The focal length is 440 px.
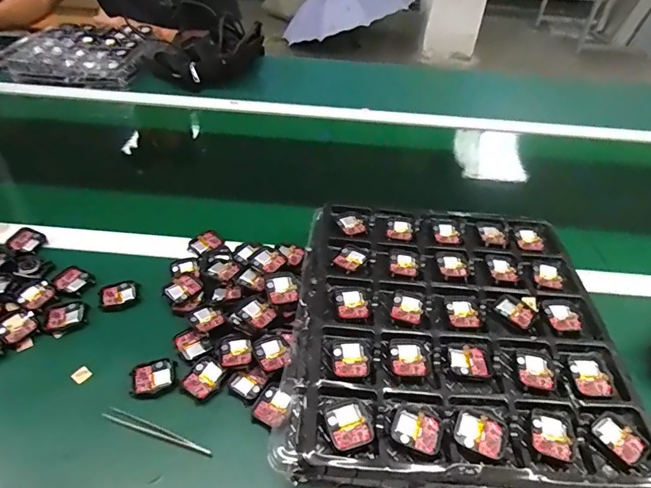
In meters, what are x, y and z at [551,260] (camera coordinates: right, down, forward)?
(0.279, 0.020, 0.546)

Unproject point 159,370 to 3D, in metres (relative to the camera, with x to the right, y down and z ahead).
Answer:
(-0.177, 0.135, 0.473)

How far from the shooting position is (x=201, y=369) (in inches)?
18.76

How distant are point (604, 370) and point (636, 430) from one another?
5.9 centimetres

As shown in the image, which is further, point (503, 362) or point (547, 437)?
point (503, 362)

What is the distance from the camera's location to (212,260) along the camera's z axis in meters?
0.58

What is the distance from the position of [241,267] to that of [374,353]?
8.35 inches

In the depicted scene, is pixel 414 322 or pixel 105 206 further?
pixel 105 206

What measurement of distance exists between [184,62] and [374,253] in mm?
764

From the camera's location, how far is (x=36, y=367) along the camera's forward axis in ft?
1.57

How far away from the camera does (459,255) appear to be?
1.791 ft

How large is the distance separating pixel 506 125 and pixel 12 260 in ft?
3.21

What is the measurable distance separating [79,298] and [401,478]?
0.42 metres

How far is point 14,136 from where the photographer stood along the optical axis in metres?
1.04

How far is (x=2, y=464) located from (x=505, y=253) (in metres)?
0.57

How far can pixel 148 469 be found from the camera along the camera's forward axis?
16.17 inches

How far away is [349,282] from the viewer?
49.6 centimetres

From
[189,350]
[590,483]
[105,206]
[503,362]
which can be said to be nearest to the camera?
[590,483]

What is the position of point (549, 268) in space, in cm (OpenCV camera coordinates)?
(27.2, 3.0, 53.6)

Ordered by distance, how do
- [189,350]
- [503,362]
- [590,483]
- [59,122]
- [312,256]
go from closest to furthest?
1. [590,483]
2. [503,362]
3. [189,350]
4. [312,256]
5. [59,122]

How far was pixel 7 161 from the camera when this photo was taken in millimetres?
1189

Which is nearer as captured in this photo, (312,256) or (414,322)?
(414,322)

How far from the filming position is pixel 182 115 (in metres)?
1.02
